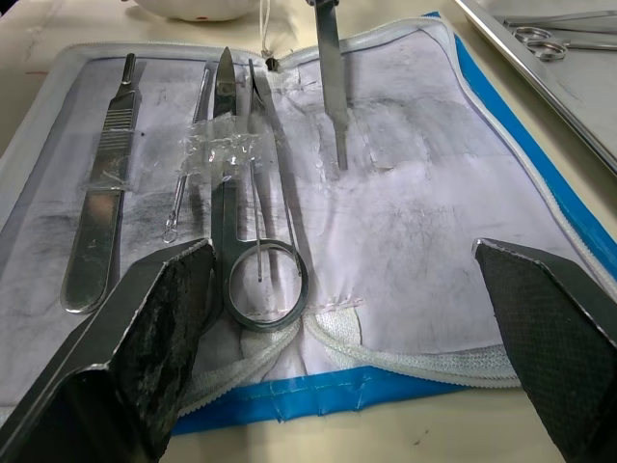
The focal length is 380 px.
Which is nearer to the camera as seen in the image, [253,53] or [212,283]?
[212,283]

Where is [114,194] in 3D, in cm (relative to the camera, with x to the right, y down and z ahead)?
(-5.6, -1.0, 11.0)

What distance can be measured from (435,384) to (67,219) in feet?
0.334

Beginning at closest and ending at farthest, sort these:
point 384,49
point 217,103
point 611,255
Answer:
point 611,255
point 217,103
point 384,49

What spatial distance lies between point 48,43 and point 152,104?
0.292 ft

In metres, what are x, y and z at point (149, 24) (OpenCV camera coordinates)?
(-0.082, -0.105, 0.196)

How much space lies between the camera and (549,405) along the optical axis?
0.069 m

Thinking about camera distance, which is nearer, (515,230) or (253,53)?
(515,230)

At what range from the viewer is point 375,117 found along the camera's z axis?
0.138m

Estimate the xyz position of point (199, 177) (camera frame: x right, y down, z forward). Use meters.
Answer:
(-0.033, -0.015, 0.115)

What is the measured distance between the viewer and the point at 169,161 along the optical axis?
0.391ft

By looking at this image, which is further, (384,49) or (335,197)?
(384,49)

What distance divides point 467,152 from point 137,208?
0.104 meters

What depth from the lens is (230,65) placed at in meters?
0.154

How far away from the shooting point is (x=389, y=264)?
0.099 meters

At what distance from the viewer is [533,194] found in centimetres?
11.3

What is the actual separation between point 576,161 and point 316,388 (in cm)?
11.8

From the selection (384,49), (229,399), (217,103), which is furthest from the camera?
(384,49)

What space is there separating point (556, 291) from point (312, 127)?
9.3 centimetres

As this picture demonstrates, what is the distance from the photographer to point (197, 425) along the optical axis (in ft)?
0.249

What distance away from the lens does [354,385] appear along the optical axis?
8.1cm

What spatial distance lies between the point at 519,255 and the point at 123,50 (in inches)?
6.72

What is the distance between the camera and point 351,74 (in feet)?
0.515
